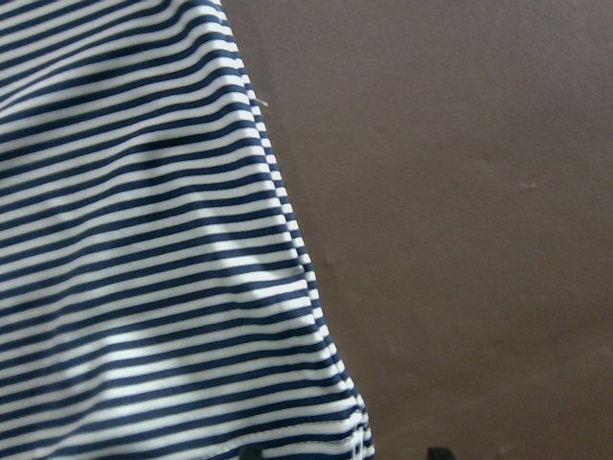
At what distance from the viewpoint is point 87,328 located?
0.160m

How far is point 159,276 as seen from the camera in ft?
0.521

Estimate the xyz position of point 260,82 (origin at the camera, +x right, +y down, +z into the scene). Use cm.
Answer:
(-1.8, -5.4, 16.4)

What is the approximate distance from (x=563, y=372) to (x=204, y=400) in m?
0.125

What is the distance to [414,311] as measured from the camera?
0.512 ft

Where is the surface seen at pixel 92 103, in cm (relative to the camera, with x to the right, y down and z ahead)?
(-8.0, -4.7, 16.5)

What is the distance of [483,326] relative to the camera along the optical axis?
6.08 inches

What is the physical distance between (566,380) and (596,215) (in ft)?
0.191

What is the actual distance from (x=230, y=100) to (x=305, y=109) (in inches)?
1.07

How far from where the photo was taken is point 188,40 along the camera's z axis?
0.161 m

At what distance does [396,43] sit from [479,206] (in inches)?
2.61

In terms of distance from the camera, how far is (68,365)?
160mm

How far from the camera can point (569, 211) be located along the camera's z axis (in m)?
0.155

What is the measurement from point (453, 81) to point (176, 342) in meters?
0.136

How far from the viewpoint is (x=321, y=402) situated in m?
0.153

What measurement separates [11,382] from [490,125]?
0.197m

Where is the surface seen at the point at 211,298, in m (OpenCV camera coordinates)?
(-0.034, 0.025, 0.157)

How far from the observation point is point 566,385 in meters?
0.152
